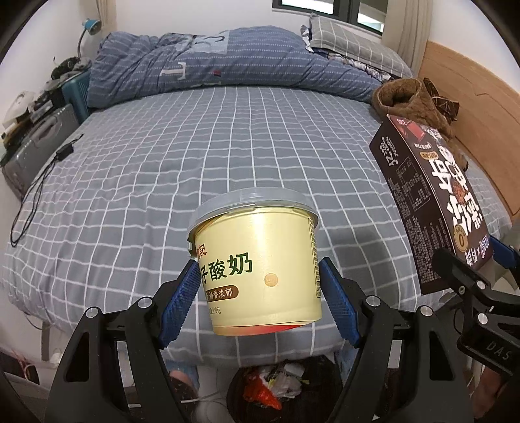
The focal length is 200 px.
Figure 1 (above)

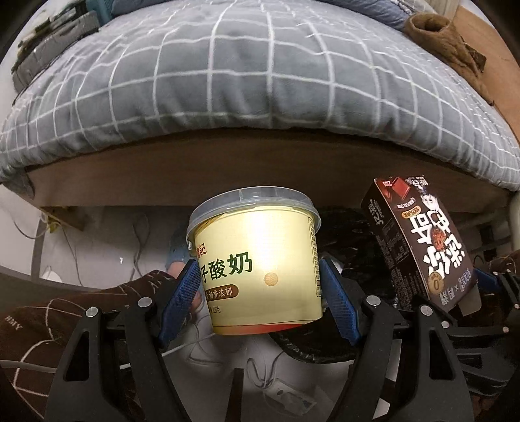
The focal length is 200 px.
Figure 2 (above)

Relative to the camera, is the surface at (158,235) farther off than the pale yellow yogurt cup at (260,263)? yes
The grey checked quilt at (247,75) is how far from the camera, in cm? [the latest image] 12.4 cm
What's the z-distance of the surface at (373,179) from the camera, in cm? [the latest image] 25.6 cm
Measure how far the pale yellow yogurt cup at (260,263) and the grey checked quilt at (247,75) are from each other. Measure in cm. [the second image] 13.2 cm
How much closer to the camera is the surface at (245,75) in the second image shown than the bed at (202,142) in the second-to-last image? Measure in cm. 31.8 cm
